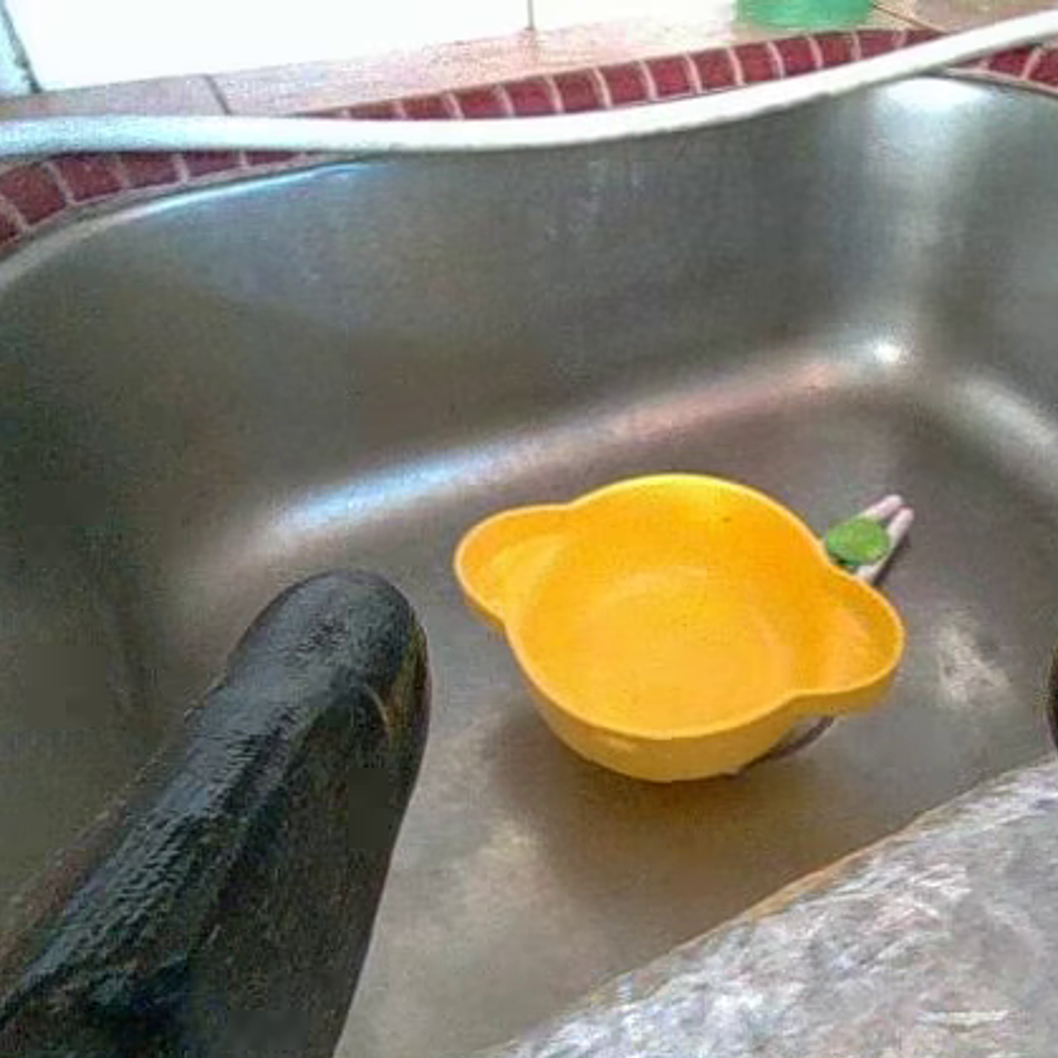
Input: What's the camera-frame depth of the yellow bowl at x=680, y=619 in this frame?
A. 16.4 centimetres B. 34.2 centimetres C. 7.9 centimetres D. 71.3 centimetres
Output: B. 34.2 centimetres
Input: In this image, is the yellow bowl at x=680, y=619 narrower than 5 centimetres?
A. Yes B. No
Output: B. No
